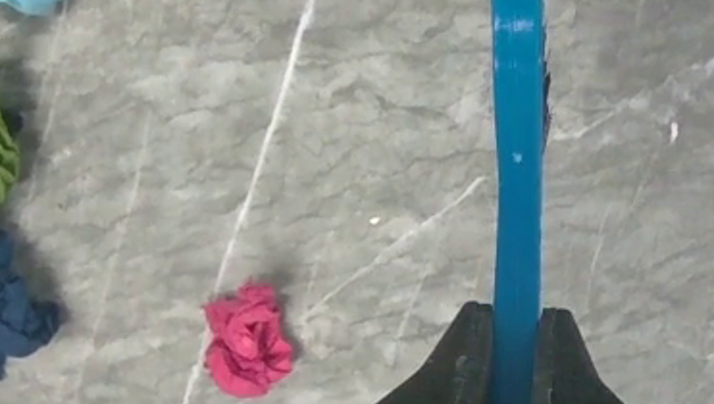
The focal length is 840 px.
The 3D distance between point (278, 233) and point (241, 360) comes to 0.051 meters.
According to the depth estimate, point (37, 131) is 0.341 meters from the camera.
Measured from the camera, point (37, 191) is 0.345 meters away.
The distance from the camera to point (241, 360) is 0.343 meters.
